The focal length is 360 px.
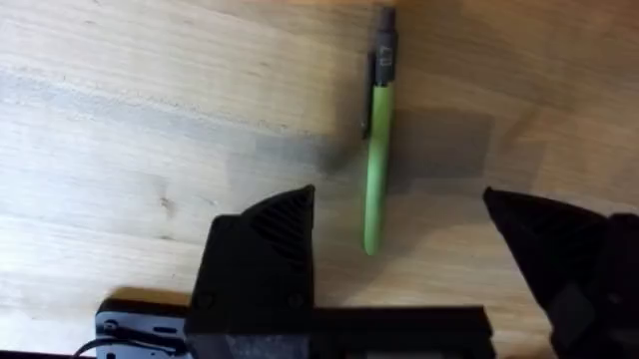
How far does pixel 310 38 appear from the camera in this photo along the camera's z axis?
17.6 cm

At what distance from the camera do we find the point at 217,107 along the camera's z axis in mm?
190

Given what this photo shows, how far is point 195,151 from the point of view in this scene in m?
0.202

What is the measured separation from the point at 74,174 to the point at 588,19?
0.927ft

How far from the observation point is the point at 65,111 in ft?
0.610

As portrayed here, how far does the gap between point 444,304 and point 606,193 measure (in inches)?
5.32

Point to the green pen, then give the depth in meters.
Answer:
(378,150), 0.201 meters

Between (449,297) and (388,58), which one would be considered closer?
(388,58)

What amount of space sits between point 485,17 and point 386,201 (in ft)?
0.372

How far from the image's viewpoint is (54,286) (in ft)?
0.810

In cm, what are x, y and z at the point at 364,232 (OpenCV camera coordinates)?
(3.1, 3.2, 23.7)

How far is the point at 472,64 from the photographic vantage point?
0.188m

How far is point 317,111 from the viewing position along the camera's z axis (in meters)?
0.195

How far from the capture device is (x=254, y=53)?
178 millimetres

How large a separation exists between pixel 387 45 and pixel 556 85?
0.100 metres

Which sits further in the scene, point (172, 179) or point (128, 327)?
point (128, 327)

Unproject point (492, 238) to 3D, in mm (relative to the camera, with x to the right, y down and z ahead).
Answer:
(122, 39, 252)

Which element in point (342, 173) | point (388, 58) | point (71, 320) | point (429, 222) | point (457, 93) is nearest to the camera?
point (388, 58)
